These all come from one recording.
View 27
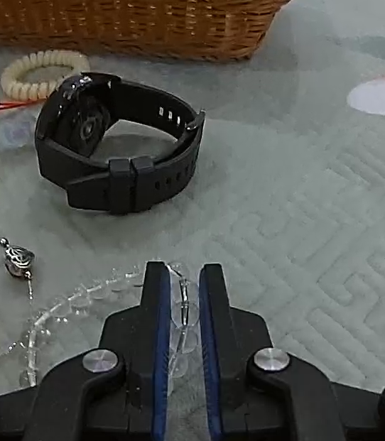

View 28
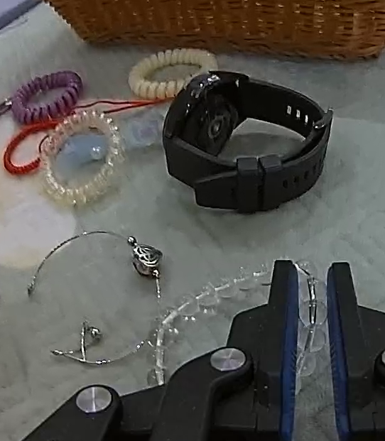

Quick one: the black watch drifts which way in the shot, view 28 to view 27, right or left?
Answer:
left
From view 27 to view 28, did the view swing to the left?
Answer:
yes
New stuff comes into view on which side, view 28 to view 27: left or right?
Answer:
right
